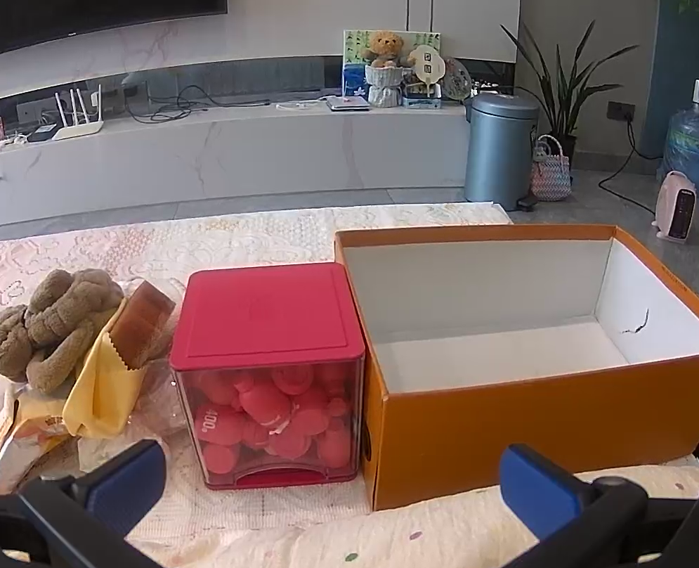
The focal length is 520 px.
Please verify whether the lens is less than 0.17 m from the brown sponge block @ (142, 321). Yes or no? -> No
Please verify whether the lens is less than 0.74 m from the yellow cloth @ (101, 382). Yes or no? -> Yes
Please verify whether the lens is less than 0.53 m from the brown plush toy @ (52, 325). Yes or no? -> Yes
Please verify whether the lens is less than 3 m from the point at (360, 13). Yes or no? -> Yes
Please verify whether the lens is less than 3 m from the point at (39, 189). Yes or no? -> Yes
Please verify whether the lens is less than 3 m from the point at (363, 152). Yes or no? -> Yes
